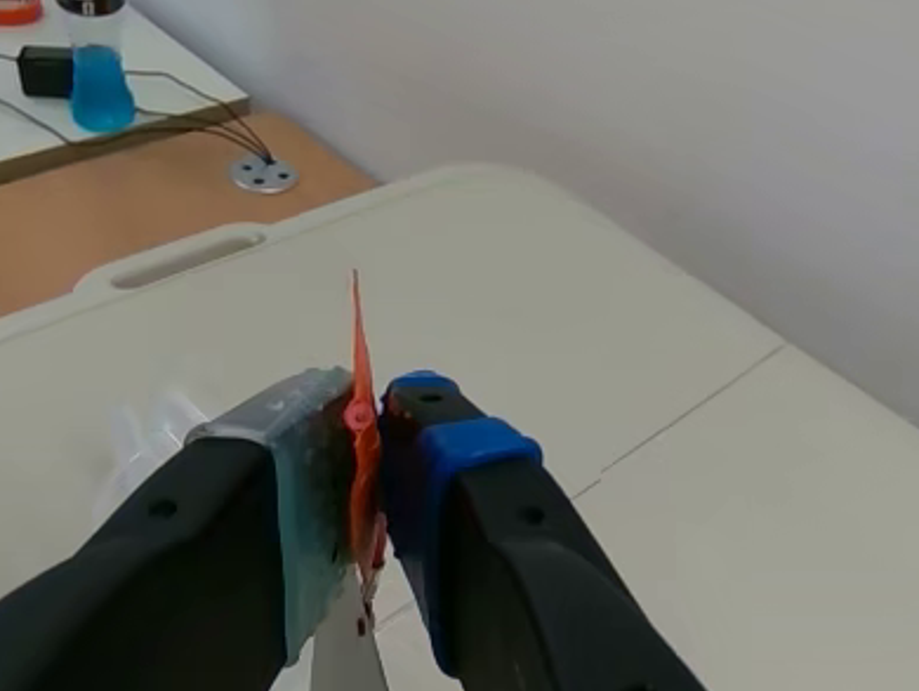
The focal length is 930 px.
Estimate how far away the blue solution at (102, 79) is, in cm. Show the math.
Real size ≈ 9.2 cm
Edge pixels: (102, 45), (102, 130)
Size in the image = 130 − 45 = 85 px
Distance from the camera = focal length × real size / size in the image = 930 × 9.2 / 85 = 100.7 cm
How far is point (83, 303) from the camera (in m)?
0.524
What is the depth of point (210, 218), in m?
0.976
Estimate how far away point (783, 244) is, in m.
0.723
